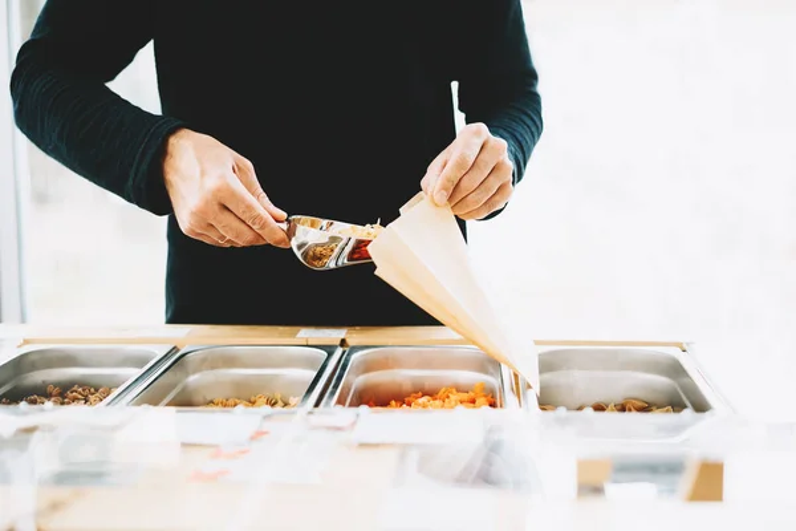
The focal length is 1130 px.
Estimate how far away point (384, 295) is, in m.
1.637
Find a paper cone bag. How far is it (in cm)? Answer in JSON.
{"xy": [447, 280], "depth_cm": 124.4}
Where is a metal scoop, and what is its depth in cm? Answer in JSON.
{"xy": [325, 242], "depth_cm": 128.8}
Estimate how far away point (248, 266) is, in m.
1.613
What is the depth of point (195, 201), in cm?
129.6
